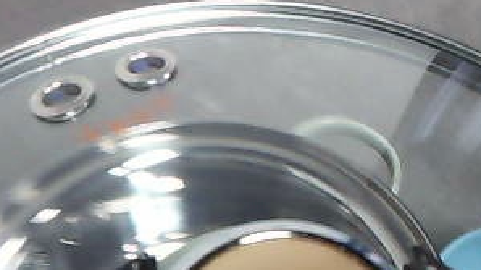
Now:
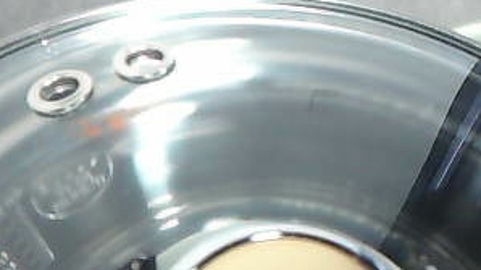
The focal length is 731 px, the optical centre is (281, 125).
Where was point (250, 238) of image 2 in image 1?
moved
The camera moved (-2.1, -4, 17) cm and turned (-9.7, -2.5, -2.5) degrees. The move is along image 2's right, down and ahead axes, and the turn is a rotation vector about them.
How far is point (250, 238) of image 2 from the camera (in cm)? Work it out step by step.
Same point in image 1: it moved, so can't triangulate
Estimated depth ≈ 10.9 cm
